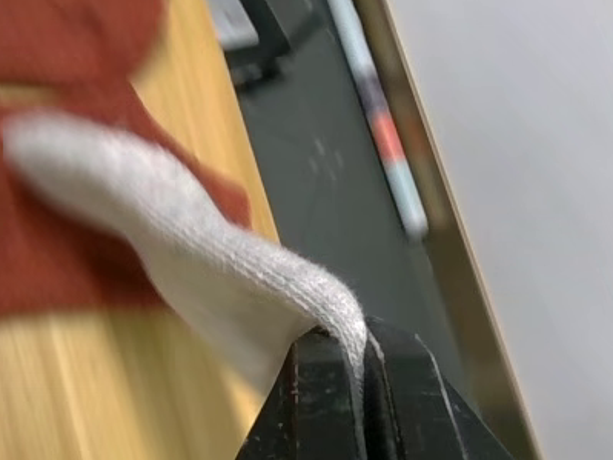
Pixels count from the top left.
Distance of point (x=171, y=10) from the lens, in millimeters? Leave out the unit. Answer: 275
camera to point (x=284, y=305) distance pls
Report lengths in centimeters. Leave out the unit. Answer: 9.1
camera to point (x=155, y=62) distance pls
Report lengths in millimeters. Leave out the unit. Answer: 264
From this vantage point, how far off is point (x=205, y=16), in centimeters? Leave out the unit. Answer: 28.7
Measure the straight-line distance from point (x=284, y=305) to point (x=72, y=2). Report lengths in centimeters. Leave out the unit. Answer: 20.2
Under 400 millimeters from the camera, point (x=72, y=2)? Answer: Yes
